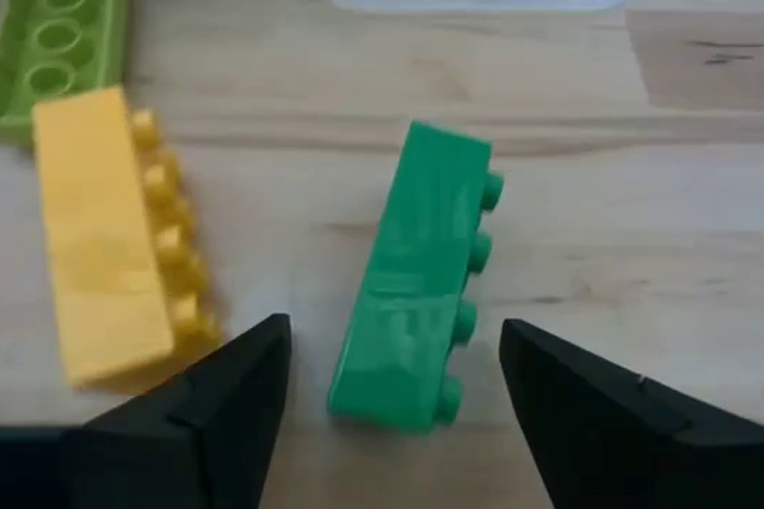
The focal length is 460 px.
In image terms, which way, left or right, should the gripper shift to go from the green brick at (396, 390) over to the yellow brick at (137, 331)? Left.
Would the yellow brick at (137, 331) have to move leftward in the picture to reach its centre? No.
